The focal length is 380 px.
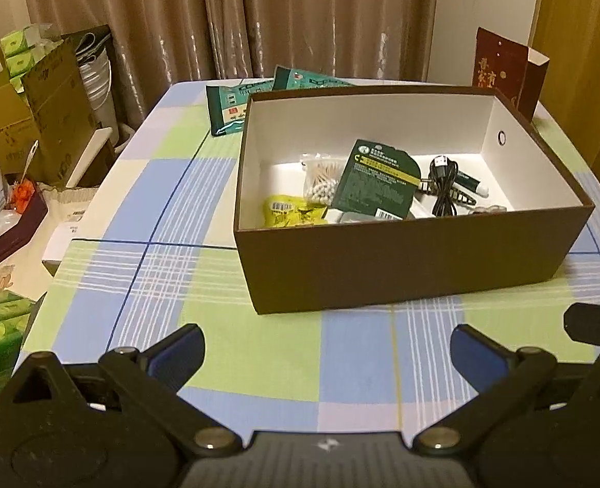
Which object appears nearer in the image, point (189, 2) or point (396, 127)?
point (396, 127)

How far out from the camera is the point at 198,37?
1404mm

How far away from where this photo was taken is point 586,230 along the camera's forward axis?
42.5cm

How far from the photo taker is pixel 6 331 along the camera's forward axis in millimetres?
494

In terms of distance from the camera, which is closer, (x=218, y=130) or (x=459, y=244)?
(x=459, y=244)

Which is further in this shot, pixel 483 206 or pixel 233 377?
pixel 483 206

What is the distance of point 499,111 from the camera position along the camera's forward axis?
1.478ft

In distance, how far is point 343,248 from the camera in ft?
1.006

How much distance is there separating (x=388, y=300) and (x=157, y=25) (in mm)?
1556

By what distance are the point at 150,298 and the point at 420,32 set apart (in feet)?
4.894

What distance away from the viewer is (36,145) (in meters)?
0.946

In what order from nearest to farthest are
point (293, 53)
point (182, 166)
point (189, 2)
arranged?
point (182, 166) < point (189, 2) < point (293, 53)

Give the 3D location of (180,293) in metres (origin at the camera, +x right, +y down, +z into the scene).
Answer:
(-0.132, 0.054, 0.402)

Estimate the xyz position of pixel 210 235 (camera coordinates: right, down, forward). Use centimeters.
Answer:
(-11.0, -1.0, 45.9)

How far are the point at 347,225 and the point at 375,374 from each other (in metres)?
0.143

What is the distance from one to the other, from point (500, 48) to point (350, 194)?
0.365 meters

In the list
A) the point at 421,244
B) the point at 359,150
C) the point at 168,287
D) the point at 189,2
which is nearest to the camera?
the point at 421,244

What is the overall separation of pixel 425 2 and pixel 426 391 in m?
1.507

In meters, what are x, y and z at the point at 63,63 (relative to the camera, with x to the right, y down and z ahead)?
(-0.849, -0.618, 1.044)

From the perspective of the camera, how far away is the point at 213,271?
42.2 cm

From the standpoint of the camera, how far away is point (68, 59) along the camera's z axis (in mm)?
1082

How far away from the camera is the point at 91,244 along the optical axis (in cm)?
45.7

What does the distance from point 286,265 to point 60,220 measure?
0.871 meters
